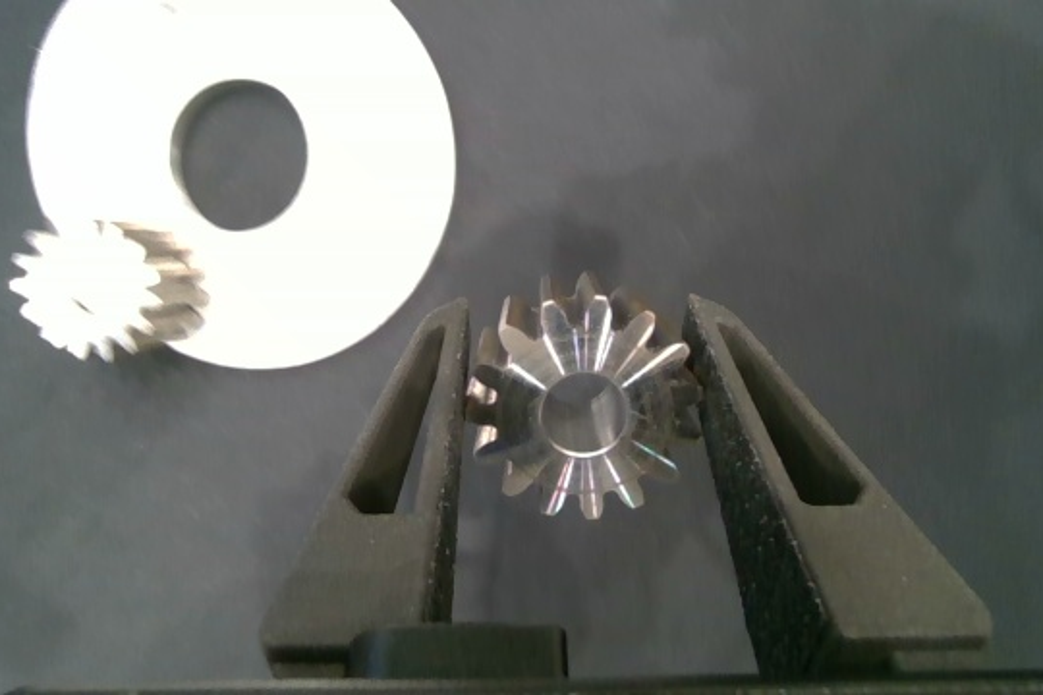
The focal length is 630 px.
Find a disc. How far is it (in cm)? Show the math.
Position in the image: (360, 174)
Edges: (33, 184), (454, 184)
Size in pixels = 454 - 33 = 421 px
Real size ≈ 14.1 cm
Depth = focal length × real size / size in pixels = 630 × 14.1 / 421 = 21.1 cm
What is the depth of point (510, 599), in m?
0.230
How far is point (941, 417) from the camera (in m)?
0.211
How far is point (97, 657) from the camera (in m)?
0.240
